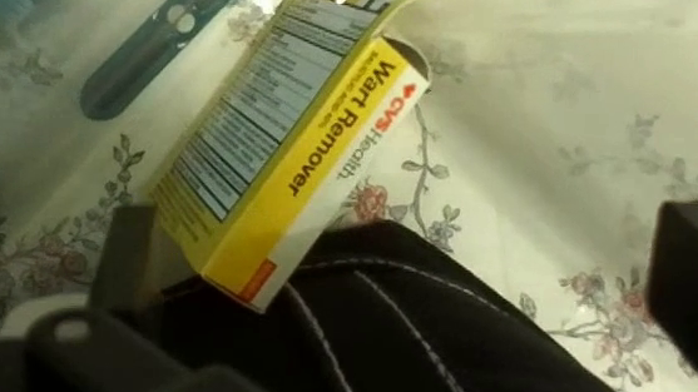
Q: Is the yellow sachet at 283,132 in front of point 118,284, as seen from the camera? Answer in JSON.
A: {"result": false}
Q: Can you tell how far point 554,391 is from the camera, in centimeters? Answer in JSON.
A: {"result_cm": 25.6}
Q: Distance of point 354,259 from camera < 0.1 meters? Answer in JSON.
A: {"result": false}
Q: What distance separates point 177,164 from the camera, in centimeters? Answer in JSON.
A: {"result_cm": 33.3}
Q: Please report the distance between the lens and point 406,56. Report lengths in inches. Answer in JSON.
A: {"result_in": 11.1}
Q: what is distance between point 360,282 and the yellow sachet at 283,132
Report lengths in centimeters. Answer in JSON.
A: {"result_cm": 5.6}
